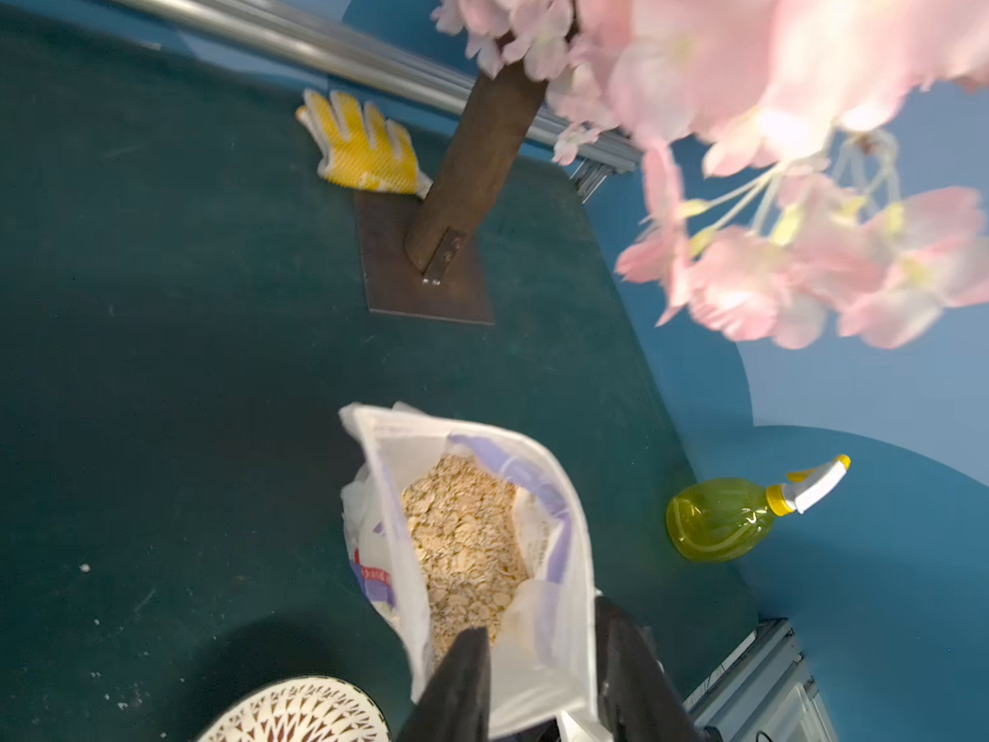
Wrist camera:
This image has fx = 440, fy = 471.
To aim directly at the cream lattice bowl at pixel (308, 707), the end effector must shift, in its own camera frame, down.
The fingertips would come level with the cream lattice bowl after a forward move of 84 mm.
The arm's lateral step to align the jaws with the cream lattice bowl is 140 mm to the left.
